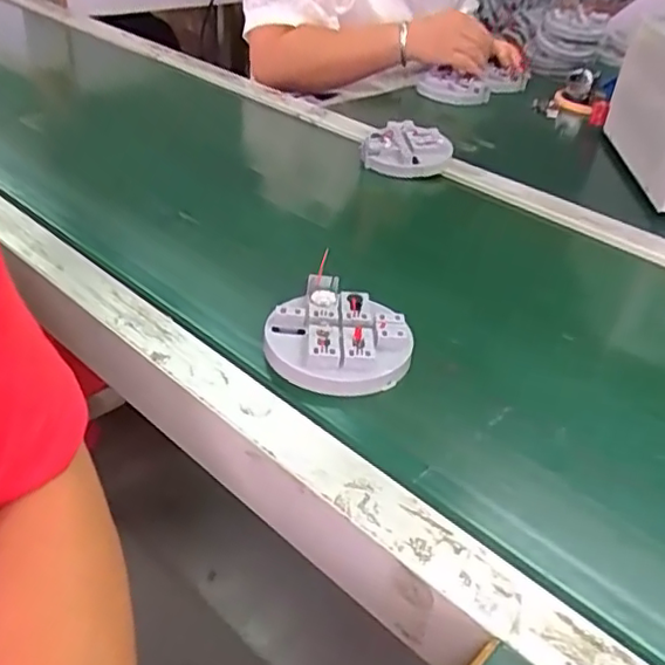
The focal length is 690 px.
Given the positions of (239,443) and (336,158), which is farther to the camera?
(336,158)

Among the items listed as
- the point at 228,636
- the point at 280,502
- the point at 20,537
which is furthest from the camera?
the point at 228,636

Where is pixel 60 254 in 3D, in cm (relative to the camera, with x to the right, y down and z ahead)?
(-22.5, -6.4, 57.2)

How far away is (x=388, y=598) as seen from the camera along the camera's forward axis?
1.209 ft

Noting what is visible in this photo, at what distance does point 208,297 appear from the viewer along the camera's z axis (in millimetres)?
591

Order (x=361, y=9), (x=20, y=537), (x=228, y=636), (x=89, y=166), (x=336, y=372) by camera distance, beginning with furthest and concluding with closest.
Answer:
(x=89, y=166) > (x=361, y=9) > (x=228, y=636) > (x=336, y=372) > (x=20, y=537)

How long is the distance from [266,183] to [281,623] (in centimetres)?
71.4

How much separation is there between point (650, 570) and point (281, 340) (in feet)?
0.881

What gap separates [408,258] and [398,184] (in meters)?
0.125

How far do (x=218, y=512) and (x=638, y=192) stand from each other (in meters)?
0.874

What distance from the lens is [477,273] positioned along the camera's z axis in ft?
2.838

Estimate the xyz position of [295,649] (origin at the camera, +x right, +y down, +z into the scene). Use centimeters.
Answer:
(-5.8, 50.1, 109.4)

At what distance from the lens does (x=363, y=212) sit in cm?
91.2

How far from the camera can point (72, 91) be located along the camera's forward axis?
1.372 metres

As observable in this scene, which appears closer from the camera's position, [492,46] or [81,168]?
[492,46]

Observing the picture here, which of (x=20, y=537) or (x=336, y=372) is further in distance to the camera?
(x=336, y=372)

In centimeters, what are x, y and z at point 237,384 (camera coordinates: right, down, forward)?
(-6.3, 3.4, 45.4)

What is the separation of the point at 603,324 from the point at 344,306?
1.312ft

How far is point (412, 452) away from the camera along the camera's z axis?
419mm

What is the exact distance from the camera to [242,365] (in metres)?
0.471

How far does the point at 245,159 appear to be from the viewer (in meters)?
1.150

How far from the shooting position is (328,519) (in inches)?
15.15

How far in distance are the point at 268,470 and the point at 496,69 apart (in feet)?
3.226
